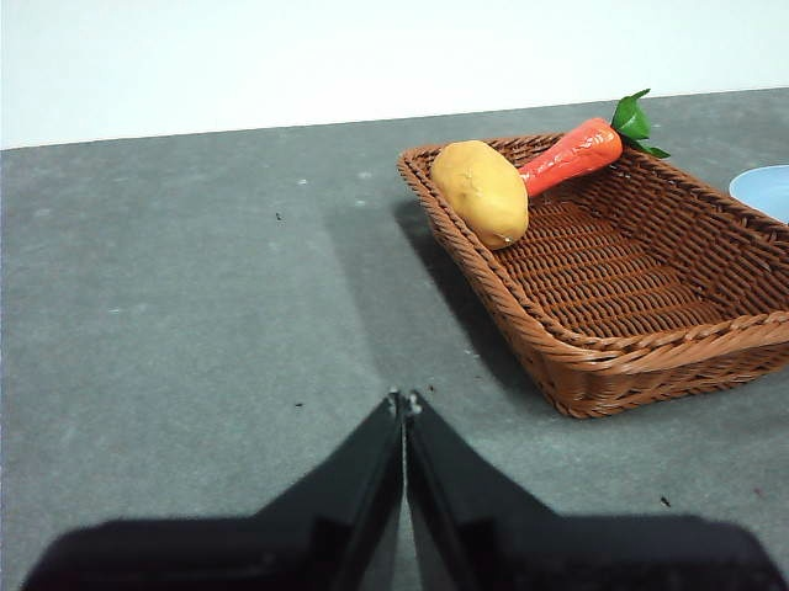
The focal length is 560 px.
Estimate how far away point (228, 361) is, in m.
0.329
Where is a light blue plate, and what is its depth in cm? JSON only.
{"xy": [760, 187], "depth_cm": 49.3}
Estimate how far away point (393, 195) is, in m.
0.531
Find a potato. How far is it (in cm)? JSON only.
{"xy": [483, 187], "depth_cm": 38.3}
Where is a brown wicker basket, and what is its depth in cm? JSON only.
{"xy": [639, 292], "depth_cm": 36.9}
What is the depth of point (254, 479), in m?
0.260
